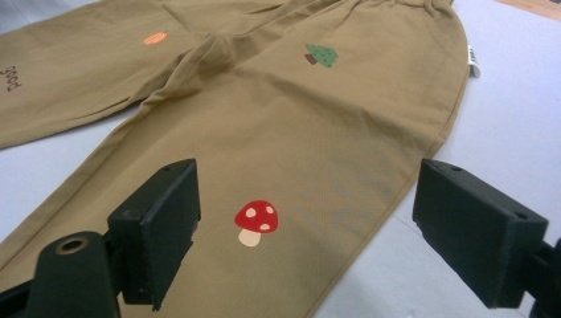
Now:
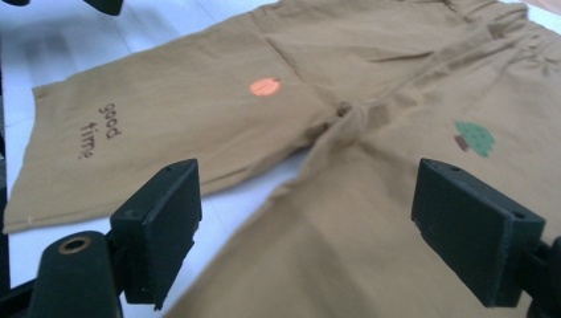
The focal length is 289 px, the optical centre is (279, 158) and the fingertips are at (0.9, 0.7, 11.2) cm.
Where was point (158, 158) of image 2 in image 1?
[57, 99]
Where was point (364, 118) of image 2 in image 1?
[228, 46]
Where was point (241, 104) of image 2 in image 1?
[133, 52]
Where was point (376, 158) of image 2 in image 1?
[244, 77]
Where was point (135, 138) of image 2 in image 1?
[35, 87]
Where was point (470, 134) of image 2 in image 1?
[319, 53]
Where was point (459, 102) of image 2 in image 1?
[312, 31]
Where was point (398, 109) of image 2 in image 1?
[264, 41]
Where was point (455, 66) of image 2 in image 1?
[316, 9]
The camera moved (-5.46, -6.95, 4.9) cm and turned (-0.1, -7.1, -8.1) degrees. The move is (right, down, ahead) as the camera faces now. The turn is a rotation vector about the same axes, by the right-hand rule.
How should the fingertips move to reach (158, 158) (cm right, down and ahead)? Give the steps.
In image 1: (57, 99)
Lens distortion: small
With the camera's turn undone = (57, 99) rotated by (0.1, 7.1, 8.1) degrees = (118, 77)
Parallax in y = 77 - 158 = -81 px
Pixels from centre = 77 - 158 = -81 px
Depth = (focal length * move down - pixels from centre * move ahead) / parallax = (289 * (-6.95) - (-81) * 4.9) / (-81) = (-2008.55 - (-396.9)) / (-81) = -1611.65 / (-81) = 19.9 cm
Right of the camera = (x - centre x) * depth / focal length = (158 - 279) * 19.9 / 289 = -8.3 cm
Down from the camera = (y - centre y) * depth / focal length = (158 - 158) * 19.9 / 289 = 0.0 cm
From the fingertips = (right, down, depth) - fingertips = (-8.3, 0.0, 19.9) - (0.9, 0.7, 11.2) = (-9.2, -0.7, 8.7) cm
Between the fingers? no
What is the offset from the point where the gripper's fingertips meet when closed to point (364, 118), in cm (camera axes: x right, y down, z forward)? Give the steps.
In image 1: (228, 46)
Lens distortion: small
With the camera's turn undone = (228, 46) rotated by (0.1, 7.1, 8.1) degrees = (280, 43)
Parallax in x = 280 - 364 = -84 px
Pixels from centre = 280 - 279 = 1 px
Depth = (focal length * move right - pixels from centre * move ahead) / parallax = (289 * (-5.46) - 1 * 4.9) / (-84) = (-1577.94 - 4.9) / (-84) = -1582.84 / (-84) = 18.8 cm
Right of the camera = (x - centre x) * depth / focal length = (364 - 279) * 18.8 / 289 = 5.5 cm
Down from the camera = (y - centre y) * depth / focal length = (118 - 158) * 18.8 / 289 = -2.6 cm
From the fingertips = (right, down, depth) - fingertips = (5.5, -2.6, 18.8) - (0.9, 0.7, 11.2) = (4.6, -3.3, 7.6) cm
Between the fingers? no
